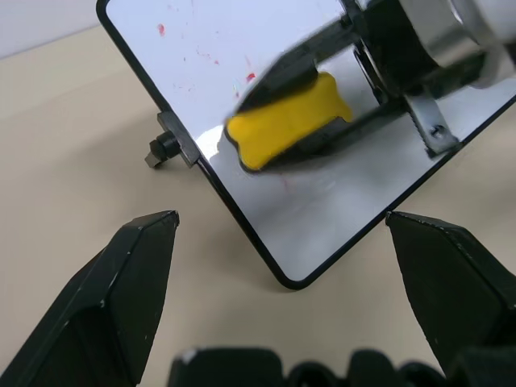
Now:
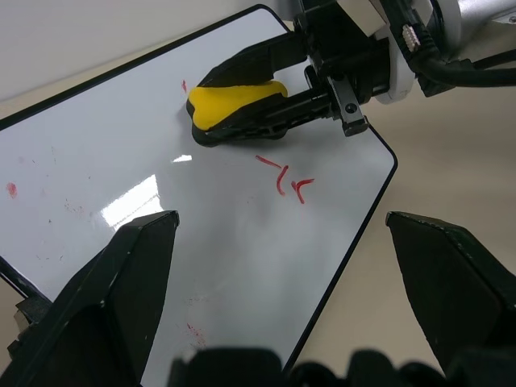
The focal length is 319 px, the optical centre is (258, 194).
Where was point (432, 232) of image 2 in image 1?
on the gripper
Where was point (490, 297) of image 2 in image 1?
on the gripper
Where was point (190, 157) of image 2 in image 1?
moved
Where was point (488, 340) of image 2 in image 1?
on the gripper
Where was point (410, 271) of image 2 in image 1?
on the gripper
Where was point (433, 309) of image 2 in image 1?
on the gripper
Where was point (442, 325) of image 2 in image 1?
on the gripper
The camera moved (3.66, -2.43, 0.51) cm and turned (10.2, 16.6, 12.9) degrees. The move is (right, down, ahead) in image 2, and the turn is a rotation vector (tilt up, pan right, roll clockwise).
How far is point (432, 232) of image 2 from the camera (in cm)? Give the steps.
Match in image 1: it moves with the camera, so can't triangulate
Depth ≈ 8.0 cm
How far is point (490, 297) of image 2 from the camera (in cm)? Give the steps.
Match in image 1: it moves with the camera, so can't triangulate
Depth ≈ 6.1 cm
